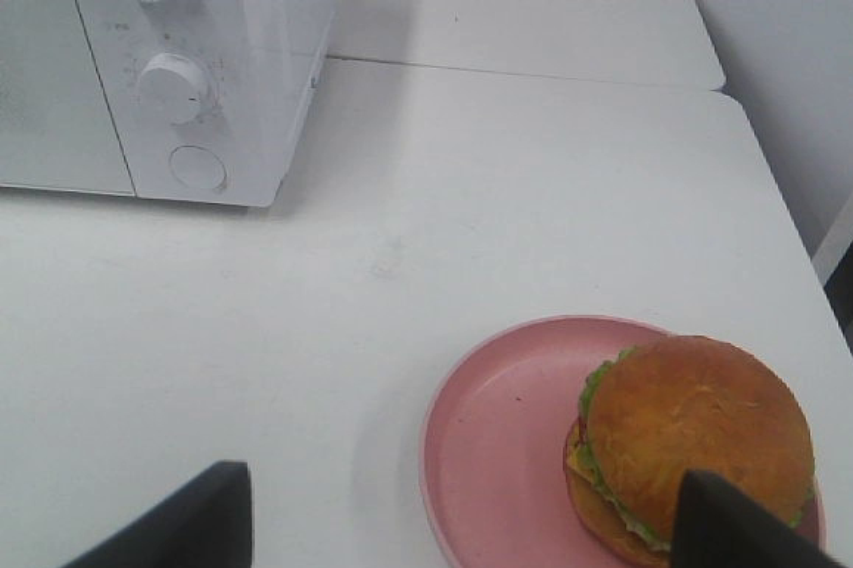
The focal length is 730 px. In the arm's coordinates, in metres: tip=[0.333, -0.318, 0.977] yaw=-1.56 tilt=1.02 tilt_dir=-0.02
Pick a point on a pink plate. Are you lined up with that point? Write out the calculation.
Pink plate: at (511, 537)
Going straight down, the gripper lands: below the image
Error right in the image ~ 0.037 m
Error up in the image ~ 0.093 m
Image right, in the arm's axes = (cos(yaw), sin(yaw)) = (cos(-1.56), sin(-1.56)) = (0.011, -1.000)
Image up, in the arm's axes = (-sin(yaw), cos(yaw)) = (1.000, 0.011)
Move = error right * image right + error up * image up = 0.037 * (0.011, -1.000) + 0.093 * (1.000, 0.011) = (0.093, -0.036) m
New position = tip + move = (0.333, -0.318) + (0.093, -0.036) = (0.426, -0.354) m
Length of the move = sqrt(0.093**2 + (-0.036)**2) = 0.100 m
Lined up (within 0.02 m)? 0.100 >= 0.02, so no
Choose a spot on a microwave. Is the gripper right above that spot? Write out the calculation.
Microwave: at (149, 99)
Going straight down, the gripper lands: below the image
Error right in the image ~ -0.174 m
Error up in the image ~ 0.326 m
Image right, in the arm's axes = (cos(yaw), sin(yaw)) = (cos(-1.56), sin(-1.56)) = (0.011, -1.000)
Image up, in the arm's axes = (-sin(yaw), cos(yaw)) = (1.000, 0.011)
Move = error right * image right + error up * image up = -0.174 * (0.011, -1.000) + 0.326 * (1.000, 0.011) = (0.324, 0.178) m
New position = tip + move = (0.333, -0.318) + (0.324, 0.178) = (0.657, -0.140) m
Length of the move = sqrt(0.324**2 + 0.178**2) = 0.370 m
Lined up (within 0.02 m)? 0.370 >= 0.02, so no
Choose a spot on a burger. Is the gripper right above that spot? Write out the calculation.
Burger: at (682, 403)
Going straight down, the gripper lands: below the image
Error right in the image ~ 0.103 m
Error up in the image ~ 0.118 m
Image right, in the arm's axes = (cos(yaw), sin(yaw)) = (cos(-1.56), sin(-1.56)) = (0.011, -1.000)
Image up, in the arm's axes = (-sin(yaw), cos(yaw)) = (1.000, 0.011)
Move = error right * image right + error up * image up = 0.103 * (0.011, -1.000) + 0.118 * (1.000, 0.011) = (0.119, -0.102) m
New position = tip + move = (0.333, -0.318) + (0.119, -0.102) = (0.452, -0.420) m
Length of the move = sqrt(0.119**2 + (-0.102)**2) = 0.157 m
Lined up (within 0.02 m)? 0.157 >= 0.02, so no
